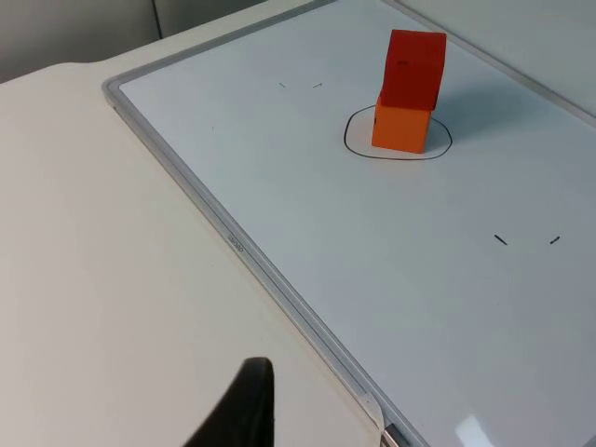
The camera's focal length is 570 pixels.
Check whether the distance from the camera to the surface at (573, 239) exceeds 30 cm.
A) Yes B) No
A) Yes
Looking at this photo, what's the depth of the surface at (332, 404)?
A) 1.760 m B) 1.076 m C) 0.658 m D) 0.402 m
D) 0.402 m
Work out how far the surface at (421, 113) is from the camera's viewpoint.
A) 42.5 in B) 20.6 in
B) 20.6 in
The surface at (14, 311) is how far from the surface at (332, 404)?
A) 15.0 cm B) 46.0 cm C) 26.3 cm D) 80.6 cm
C) 26.3 cm
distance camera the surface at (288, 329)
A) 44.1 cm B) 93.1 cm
A) 44.1 cm
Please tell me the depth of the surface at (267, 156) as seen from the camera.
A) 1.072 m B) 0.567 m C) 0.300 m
B) 0.567 m
